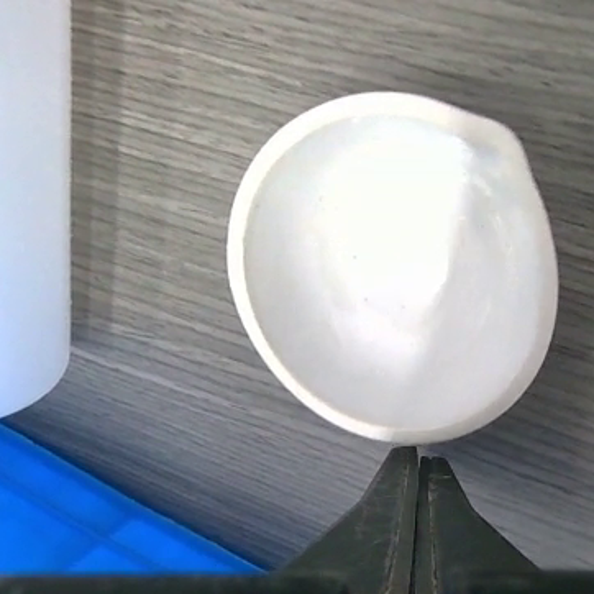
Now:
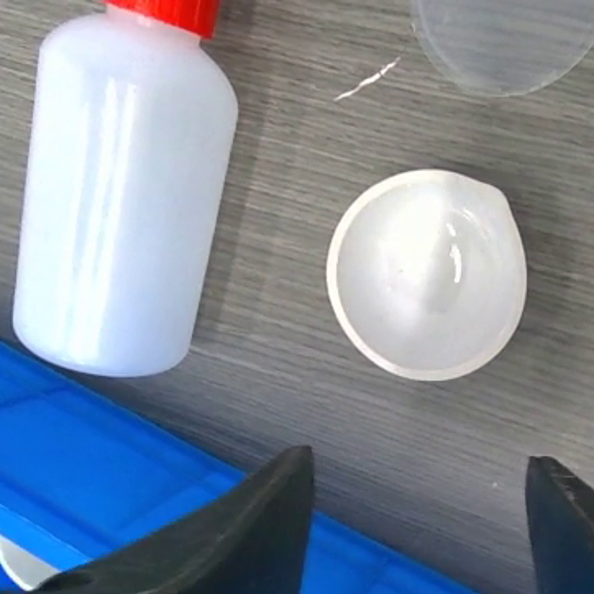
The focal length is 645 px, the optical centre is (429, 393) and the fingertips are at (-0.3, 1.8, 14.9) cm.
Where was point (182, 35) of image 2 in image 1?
out of view
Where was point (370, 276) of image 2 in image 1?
[301, 281]
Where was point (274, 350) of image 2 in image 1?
[191, 362]
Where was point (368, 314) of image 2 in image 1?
[303, 342]
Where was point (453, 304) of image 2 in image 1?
[438, 323]
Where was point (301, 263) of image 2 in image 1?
[209, 239]
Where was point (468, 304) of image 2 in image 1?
[462, 323]
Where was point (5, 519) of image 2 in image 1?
out of view
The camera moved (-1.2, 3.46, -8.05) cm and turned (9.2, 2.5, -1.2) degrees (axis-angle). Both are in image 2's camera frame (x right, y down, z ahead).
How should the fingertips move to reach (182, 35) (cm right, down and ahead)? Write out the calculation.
Match in image 1: out of view, so can't triangulate
Estimated depth ≈ 19.3 cm
Right of the camera ≈ -7.5 cm
Down from the camera ≈ -10.9 cm
From the fingertips = (right, down, depth) − fingertips = (-7.5, -10.9, 19.3) − (-0.3, 1.8, 14.9) = (-7.2, -12.7, 4.4) cm
Between the fingers? no
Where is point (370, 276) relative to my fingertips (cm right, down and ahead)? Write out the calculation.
Match in image 1: (301, 281)
Lens distortion: small
Corrected for the turn = (301, 281) rotated by (-9.2, -2.5, 1.2) degrees = (275, 382)
Parallax in y = 382 − 276 = 106 px
Pixels from centre = 382 − 393 = -11 px
Depth = (focal length × move down − pixels from centre × move ahead) / parallax = (645 × 3.46 − (-11) × (-8.05)) / 106 = (2231.7 − 88.55) / 106 = 2143.15 / 106 = 20.2 cm
Right of the camera = (x − centre x) × depth / focal length = (370 − 429) × 20.2 / 645 = -1.8 cm
Down from the camera = (y − centre y) × depth / focal length = (276 − 393) × 20.2 / 645 = -3.7 cm
From the fingertips = (right, down, depth) − fingertips = (-1.8, -3.7, 20.2) − (-0.3, 1.8, 14.9) = (-1.5, -5.5, 5.3) cm
Between the fingers? no
